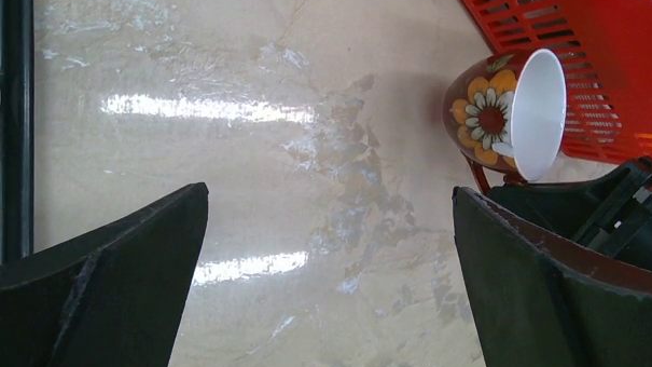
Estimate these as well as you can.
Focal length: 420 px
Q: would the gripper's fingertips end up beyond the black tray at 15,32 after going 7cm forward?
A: No
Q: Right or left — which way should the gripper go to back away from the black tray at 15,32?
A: right
